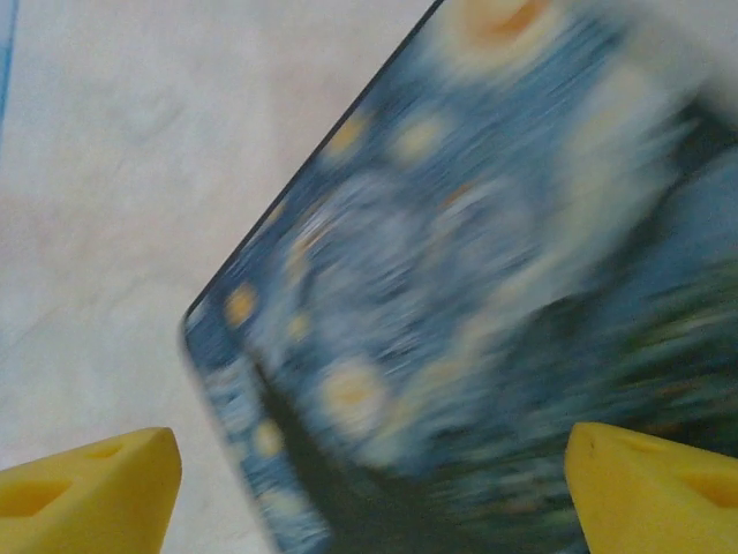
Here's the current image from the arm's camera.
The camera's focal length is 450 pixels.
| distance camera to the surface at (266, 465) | 15.3 cm |
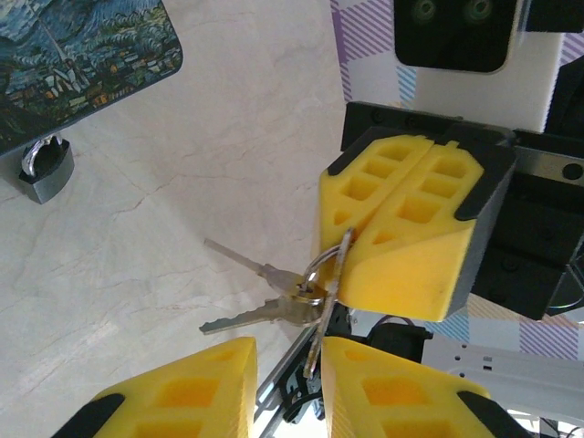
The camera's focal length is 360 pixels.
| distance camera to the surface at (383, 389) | 7.1 cm |
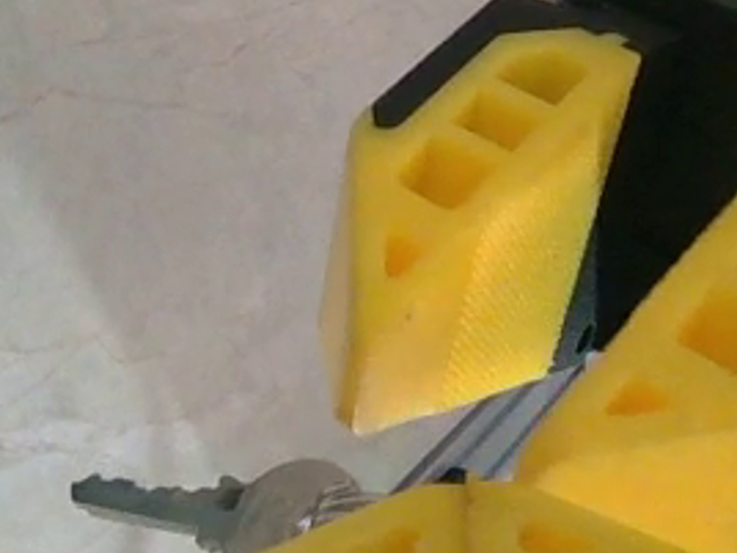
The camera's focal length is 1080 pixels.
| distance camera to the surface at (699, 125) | 16.7 cm |
